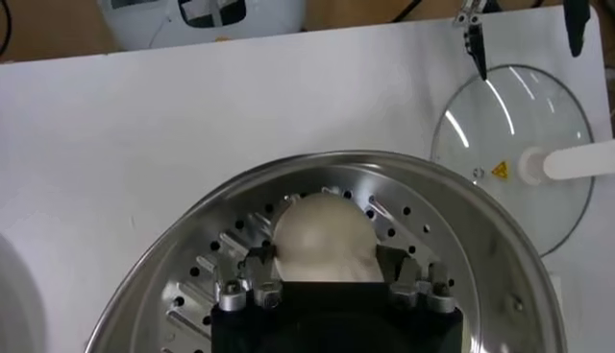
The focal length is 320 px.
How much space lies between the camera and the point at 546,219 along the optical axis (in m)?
0.488

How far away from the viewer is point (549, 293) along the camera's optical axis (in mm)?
214

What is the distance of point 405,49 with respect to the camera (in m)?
0.430

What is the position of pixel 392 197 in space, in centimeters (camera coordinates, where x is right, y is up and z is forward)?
(6.6, -1.4, 25.8)

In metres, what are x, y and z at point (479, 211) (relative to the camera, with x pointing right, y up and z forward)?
(0.114, -0.021, 0.215)

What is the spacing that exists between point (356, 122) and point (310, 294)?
0.975 feet

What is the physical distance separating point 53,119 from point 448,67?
0.487m

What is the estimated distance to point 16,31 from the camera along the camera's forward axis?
97.8 cm

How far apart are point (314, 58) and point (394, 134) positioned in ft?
0.472

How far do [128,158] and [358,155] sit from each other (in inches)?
11.28

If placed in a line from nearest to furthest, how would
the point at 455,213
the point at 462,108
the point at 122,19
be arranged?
the point at 455,213, the point at 462,108, the point at 122,19

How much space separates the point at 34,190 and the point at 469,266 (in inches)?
17.06

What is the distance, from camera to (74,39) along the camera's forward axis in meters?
1.011

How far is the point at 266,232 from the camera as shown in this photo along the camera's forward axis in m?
0.235

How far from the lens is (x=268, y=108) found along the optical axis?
1.266 feet

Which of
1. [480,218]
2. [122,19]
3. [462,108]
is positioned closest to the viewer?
[480,218]

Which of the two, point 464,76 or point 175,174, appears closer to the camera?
point 175,174

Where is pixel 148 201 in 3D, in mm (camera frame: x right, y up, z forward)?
(-182, -24, 356)

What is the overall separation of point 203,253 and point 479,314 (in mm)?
235

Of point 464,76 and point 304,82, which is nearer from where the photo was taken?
point 304,82

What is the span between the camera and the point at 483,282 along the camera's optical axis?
0.264 metres

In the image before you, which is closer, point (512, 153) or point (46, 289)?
point (46, 289)

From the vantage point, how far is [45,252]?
13.14 inches
